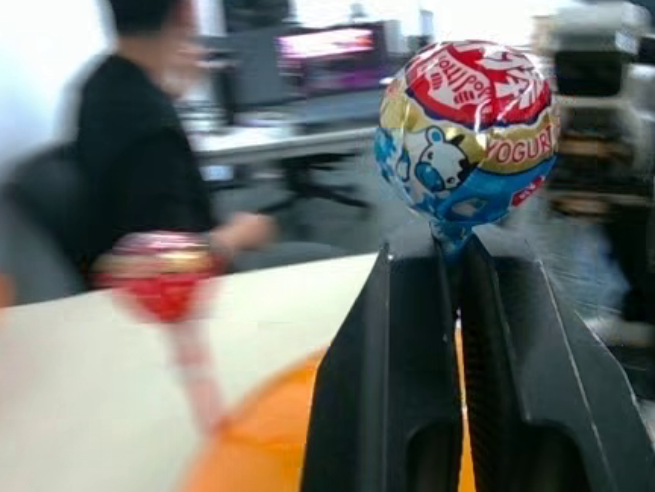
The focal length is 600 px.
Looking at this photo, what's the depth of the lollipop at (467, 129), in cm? 7.6
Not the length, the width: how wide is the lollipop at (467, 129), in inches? 1.0
